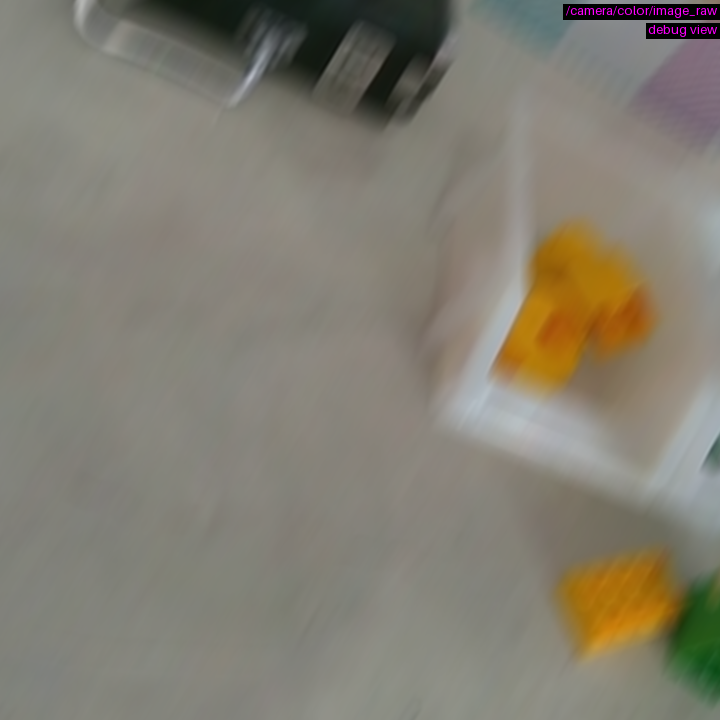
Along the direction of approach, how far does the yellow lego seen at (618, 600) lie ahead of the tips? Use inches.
7.9 inches

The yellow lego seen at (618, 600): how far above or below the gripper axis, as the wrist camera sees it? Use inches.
8.7 inches down

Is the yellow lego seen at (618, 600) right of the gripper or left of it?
right

